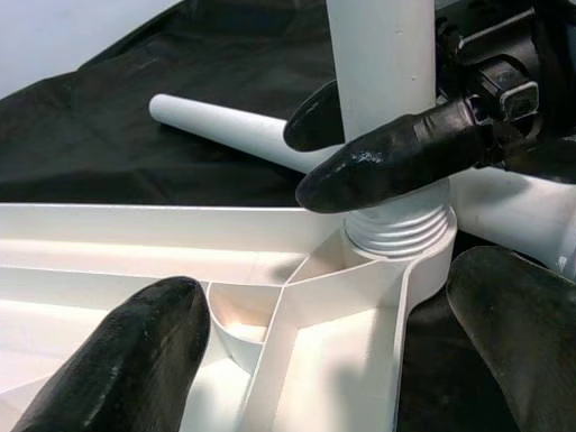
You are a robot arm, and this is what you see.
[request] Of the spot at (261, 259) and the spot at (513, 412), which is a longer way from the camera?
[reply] The spot at (261, 259) is deeper.
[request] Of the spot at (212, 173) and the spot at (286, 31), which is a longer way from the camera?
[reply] The spot at (286, 31) is deeper.
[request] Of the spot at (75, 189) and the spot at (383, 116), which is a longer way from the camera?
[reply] The spot at (75, 189) is deeper.
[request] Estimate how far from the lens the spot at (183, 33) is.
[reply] About 51.4 cm.
